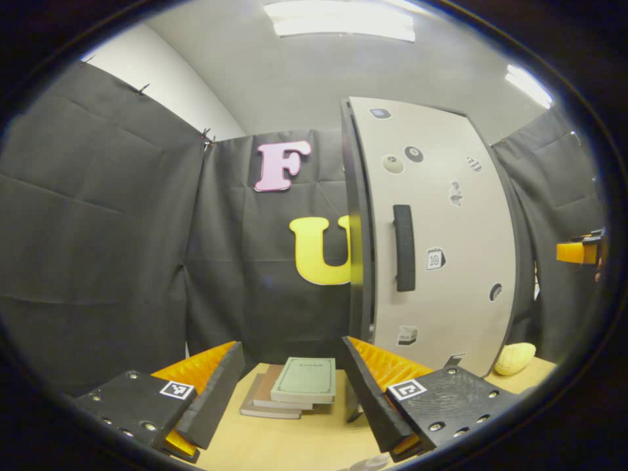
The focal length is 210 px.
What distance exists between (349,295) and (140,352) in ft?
3.10

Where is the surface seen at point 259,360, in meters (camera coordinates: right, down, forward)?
(-0.242, 0.675, 0.803)

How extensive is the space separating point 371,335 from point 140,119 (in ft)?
4.21

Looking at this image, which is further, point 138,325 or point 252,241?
point 252,241

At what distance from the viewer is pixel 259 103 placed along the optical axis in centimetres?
195.8

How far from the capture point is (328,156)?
1049 millimetres

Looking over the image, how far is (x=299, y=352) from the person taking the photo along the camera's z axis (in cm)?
80.0

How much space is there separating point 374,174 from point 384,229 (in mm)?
132

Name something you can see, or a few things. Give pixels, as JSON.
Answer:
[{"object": "cabinet door", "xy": [444, 235]}]

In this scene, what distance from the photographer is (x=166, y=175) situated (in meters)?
0.81

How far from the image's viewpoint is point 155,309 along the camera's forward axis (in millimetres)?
648

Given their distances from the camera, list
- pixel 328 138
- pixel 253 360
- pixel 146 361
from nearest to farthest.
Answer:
1. pixel 146 361
2. pixel 253 360
3. pixel 328 138

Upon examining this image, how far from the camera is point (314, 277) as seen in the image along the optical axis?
0.87 metres

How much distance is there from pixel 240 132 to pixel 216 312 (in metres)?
2.48

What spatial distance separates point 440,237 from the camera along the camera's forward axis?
1.228ft

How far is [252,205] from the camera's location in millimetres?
983

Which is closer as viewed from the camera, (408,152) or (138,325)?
(408,152)

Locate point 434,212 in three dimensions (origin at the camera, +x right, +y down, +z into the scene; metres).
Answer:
(0.253, -0.053, 0.384)
